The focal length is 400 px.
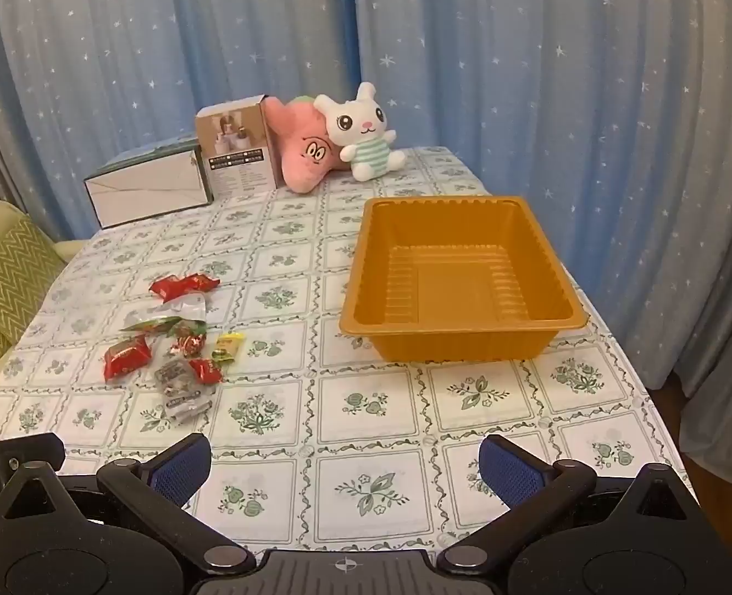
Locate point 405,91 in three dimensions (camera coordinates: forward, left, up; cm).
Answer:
(85.4, -9.4, 47.0)

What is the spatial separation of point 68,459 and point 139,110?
104.0cm

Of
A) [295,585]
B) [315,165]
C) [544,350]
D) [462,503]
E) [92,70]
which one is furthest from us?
[92,70]

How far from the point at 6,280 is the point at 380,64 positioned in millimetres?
1296

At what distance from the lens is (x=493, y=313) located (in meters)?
0.43

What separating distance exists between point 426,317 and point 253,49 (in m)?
0.86

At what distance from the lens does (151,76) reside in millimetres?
915

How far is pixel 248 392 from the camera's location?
1.233 ft

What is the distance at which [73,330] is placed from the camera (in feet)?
1.59

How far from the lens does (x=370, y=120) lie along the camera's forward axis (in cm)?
71.3

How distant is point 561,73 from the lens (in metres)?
0.78

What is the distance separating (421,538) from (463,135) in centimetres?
92.7

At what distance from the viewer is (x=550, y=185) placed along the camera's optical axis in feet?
3.14

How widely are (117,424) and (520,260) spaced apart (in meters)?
0.49

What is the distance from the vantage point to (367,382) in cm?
37.3

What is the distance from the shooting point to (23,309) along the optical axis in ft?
3.31

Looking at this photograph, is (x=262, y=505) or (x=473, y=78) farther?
(x=473, y=78)

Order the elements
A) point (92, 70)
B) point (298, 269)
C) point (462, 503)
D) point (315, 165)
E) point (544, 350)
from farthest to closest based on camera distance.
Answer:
point (92, 70) > point (315, 165) > point (298, 269) > point (544, 350) > point (462, 503)

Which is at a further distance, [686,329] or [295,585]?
[686,329]

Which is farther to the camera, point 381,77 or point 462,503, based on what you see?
point 381,77

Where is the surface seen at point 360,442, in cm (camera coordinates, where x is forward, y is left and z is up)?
(32.1, 0.4, -11.8)

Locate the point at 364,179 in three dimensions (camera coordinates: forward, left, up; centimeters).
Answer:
(74.3, 0.2, 21.8)

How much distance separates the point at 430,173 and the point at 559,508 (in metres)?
0.77
